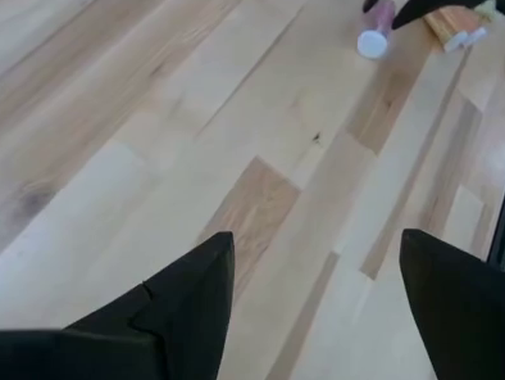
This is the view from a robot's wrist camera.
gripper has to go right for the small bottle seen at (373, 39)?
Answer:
yes
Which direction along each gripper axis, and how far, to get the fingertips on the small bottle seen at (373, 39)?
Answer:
right by 7.8 centimeters, up by 4.4 centimeters, forward by 32.1 centimeters
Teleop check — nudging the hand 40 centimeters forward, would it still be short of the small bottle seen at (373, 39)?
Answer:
no
